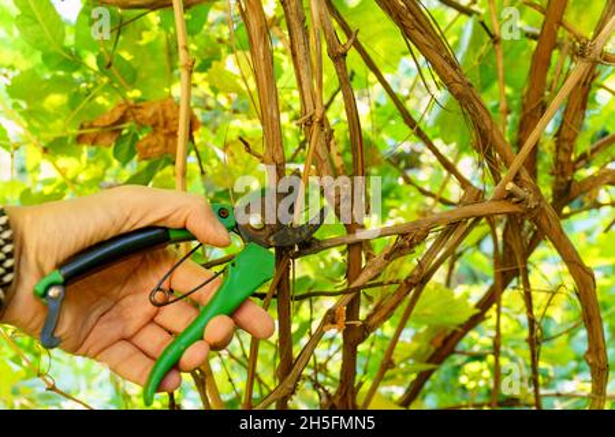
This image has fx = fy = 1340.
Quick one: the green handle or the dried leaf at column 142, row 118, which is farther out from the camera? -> The dried leaf
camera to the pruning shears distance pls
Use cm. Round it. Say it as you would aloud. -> Eighty-eight centimetres
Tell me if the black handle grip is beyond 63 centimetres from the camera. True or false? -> True
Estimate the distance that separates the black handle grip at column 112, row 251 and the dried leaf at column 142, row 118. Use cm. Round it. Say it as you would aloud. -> Twenty-seven centimetres
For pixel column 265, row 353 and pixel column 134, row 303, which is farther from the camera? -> Pixel column 265, row 353
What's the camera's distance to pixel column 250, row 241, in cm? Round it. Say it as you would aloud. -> Ninety centimetres
